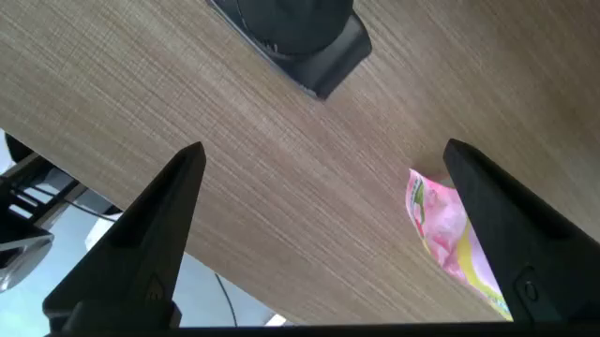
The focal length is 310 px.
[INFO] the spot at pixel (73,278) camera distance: 6.6 cm.
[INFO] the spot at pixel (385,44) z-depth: 20.5 cm.
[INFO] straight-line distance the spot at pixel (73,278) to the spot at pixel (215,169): 16.9 cm.
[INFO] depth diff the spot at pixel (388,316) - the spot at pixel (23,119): 7.3 cm.
